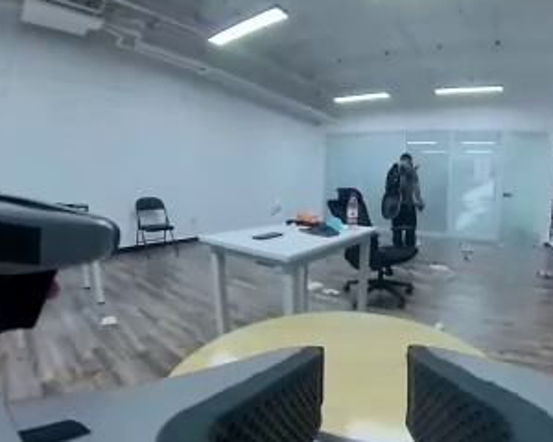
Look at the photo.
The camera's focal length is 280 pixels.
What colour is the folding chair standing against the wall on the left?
The folding chair is black.
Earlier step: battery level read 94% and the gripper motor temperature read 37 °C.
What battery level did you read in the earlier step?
94%
between the spot at pixel (546, 216) and the table @ (351, 350) which is further from camera
The spot at pixel (546, 216).
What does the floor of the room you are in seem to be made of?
Wood or wood-look planks
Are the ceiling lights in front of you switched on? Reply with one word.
Yes
